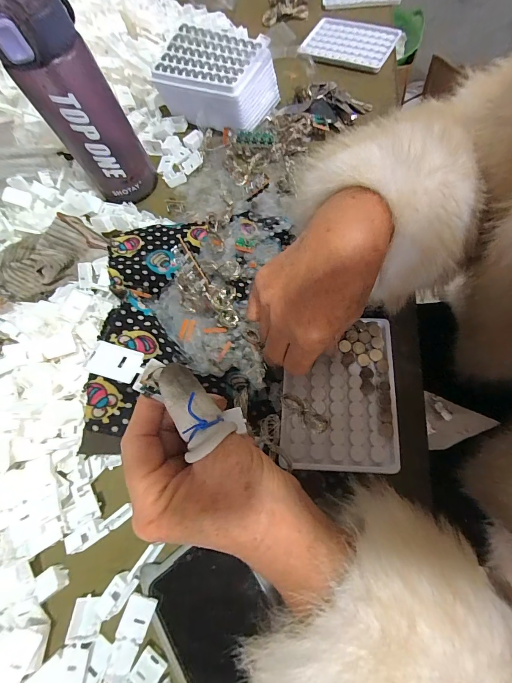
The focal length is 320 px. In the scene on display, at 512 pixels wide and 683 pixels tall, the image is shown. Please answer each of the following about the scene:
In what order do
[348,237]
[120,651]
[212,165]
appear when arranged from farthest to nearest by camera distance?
[212,165] > [120,651] > [348,237]

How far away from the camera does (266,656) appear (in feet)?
0.549

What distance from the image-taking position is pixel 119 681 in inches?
9.57

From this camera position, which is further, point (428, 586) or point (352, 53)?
point (352, 53)

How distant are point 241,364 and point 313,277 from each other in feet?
0.436

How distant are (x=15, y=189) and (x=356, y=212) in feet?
1.300

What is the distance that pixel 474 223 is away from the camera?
0.233m

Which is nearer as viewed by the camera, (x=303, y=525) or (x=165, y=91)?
(x=303, y=525)

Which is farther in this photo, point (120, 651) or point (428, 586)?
point (120, 651)

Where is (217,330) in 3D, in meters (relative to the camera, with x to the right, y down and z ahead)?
(-0.033, -0.013, 0.322)

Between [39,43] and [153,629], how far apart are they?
1.490 ft

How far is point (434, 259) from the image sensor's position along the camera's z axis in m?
0.216

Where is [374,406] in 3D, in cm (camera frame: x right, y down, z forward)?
(10.2, 5.3, 26.1)

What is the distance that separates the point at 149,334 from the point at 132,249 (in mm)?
118

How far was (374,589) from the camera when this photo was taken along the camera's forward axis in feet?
0.498

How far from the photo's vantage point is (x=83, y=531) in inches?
11.10

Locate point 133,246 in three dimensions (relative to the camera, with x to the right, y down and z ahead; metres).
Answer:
(-0.127, -0.105, 0.365)

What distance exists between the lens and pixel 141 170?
0.396 meters

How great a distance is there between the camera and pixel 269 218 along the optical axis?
36.6cm

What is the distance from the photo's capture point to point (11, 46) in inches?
10.38

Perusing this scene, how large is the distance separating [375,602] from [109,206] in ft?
1.458

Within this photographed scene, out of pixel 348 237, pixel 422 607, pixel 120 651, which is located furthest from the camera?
pixel 120 651

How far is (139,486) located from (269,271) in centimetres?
15.3
